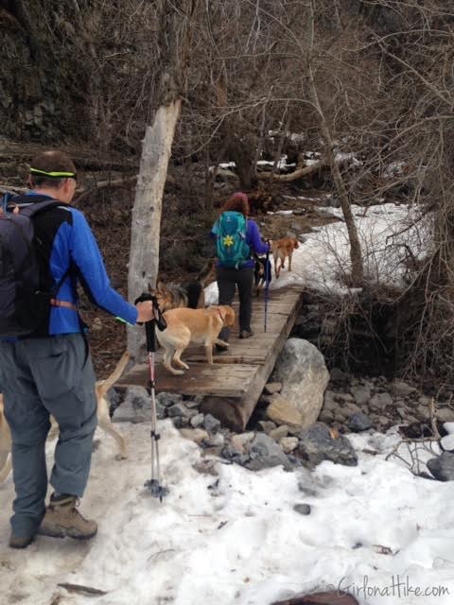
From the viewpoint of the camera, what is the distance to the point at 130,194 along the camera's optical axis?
1577 cm

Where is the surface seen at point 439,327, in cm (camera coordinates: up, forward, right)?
(-39, 788, 330)

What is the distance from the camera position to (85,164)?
1512 centimetres

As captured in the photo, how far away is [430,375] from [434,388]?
24cm

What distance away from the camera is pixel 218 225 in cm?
710

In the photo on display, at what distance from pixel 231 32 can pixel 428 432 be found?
913 cm

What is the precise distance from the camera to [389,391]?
9.42 meters

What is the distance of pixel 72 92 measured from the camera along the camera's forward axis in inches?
739

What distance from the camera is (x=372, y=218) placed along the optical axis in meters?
10.7

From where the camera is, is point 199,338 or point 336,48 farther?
point 336,48

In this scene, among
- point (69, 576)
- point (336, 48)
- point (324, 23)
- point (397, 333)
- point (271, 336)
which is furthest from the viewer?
point (324, 23)

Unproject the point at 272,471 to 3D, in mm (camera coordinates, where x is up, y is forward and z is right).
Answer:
(-1544, 4633, 419)

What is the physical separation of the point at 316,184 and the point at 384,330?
467 inches

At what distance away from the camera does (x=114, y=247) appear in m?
15.1

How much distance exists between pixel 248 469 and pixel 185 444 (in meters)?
0.66

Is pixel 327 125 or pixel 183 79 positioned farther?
pixel 327 125

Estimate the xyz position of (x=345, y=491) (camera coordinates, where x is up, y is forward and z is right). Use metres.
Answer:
(-1.70, 4.55, 1.07)

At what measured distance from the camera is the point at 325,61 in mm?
10359

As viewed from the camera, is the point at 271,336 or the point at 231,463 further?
the point at 271,336

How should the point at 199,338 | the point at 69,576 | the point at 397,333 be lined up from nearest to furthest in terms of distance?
the point at 69,576 < the point at 199,338 < the point at 397,333

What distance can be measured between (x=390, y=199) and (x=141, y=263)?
4.62 meters

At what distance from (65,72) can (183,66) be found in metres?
13.3

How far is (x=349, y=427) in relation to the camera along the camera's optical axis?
7.51m
